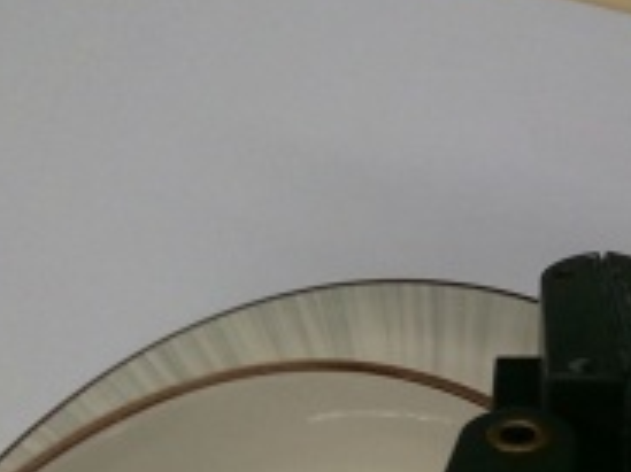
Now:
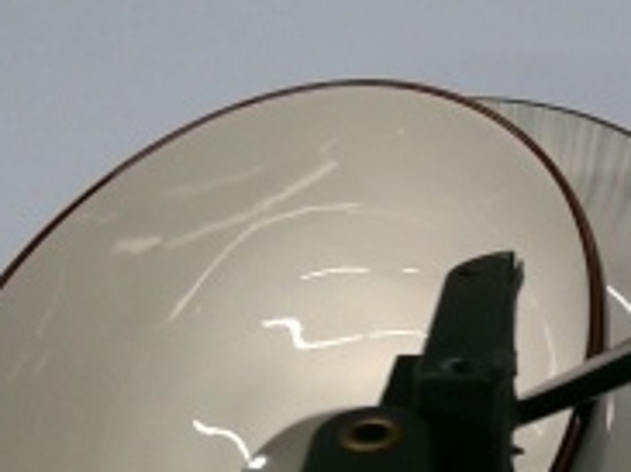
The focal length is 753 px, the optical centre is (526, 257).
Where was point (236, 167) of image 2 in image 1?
[250, 435]
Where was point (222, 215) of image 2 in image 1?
out of view
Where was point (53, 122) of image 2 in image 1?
out of view
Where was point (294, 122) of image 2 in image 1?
[343, 398]
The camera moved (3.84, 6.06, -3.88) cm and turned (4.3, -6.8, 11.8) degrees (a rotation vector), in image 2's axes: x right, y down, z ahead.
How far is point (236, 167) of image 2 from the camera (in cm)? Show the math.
Same point in image 1: (250, 435)
Lens distortion: small
Corrected for the turn = (250, 435) rotated by (-4.3, 6.8, -11.8) degrees = (389, 532)
Shift in y = 532 - 167 = 365 px
Pixels from centre = 532 - 257 = 275 px
Depth = (focal length * move down - pixels from centre * move ahead) / shift = (753 * 6.06 - 275 * (-3.88)) / 365 = (4563.18 - (-1067)) / 365 = 5630.18 / 365 = 15.4 cm
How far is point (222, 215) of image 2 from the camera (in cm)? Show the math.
Same point in image 1: out of view, so can't triangulate
Estimated depth: about 15.5 cm
